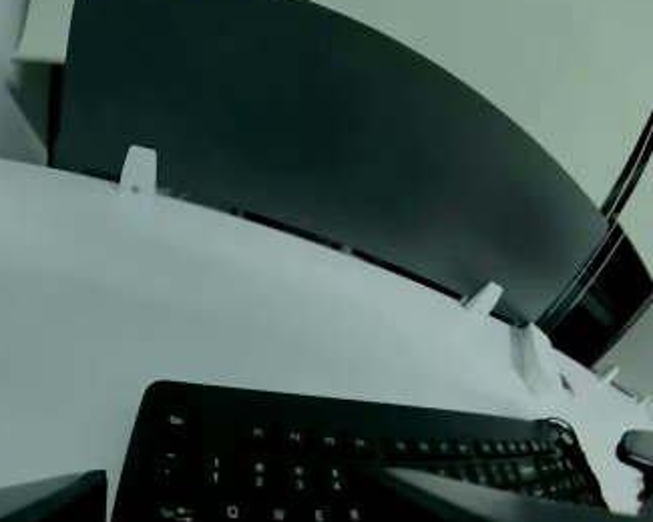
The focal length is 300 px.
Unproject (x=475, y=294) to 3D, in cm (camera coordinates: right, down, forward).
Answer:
(24.1, 4.6, 49.6)

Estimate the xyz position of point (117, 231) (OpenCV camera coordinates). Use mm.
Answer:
(-190, -35, 242)

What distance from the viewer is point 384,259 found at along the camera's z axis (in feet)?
1.44

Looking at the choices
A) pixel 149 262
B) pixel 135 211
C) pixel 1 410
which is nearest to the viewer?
pixel 1 410

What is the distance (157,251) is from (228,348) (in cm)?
12.1

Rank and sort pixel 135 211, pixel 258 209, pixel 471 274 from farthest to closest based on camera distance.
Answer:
pixel 471 274 → pixel 258 209 → pixel 135 211

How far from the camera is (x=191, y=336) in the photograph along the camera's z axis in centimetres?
18.1

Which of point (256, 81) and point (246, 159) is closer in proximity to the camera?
point (256, 81)

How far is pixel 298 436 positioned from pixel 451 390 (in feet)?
0.67

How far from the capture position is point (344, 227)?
0.40m

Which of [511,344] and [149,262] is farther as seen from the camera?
[511,344]

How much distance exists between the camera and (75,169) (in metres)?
0.30

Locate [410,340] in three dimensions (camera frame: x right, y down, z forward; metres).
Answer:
(0.090, 0.080, 0.319)

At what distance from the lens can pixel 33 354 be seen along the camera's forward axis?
0.358 ft

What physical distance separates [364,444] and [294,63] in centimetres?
33.9

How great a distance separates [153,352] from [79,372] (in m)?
0.05

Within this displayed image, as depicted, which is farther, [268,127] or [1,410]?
[268,127]

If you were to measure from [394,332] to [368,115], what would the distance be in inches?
9.16

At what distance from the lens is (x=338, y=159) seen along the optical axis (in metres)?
0.36

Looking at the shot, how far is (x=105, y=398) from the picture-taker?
115mm

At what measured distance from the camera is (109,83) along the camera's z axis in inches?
10.29

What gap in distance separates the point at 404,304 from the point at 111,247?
33.3 centimetres

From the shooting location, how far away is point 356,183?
377mm
